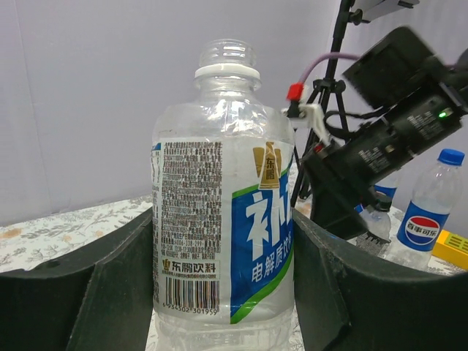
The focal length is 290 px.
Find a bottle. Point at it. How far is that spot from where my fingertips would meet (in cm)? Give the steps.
Where the fingertips would meet: pixel (225, 212), depth ~ 14.9 cm
Bottle: pixel (221, 153), depth ~ 10.2 cm
Forward = object depth - fingertip depth = 10.2 - 14.9 = -4.7 cm
Right of the fingertips ~ -0.1 cm
Down from the fingertips ~ -2.7 cm
Straight-line distance = sqrt(forward**2 + right**2 + down**2) = sqrt((-4.7)**2 + (-0.1)**2 + (-2.7)**2) = 5.4 cm
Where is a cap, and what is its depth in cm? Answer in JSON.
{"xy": [449, 156], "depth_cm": 43.2}
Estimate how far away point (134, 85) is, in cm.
61.1
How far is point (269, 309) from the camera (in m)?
0.105
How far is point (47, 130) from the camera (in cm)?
55.1
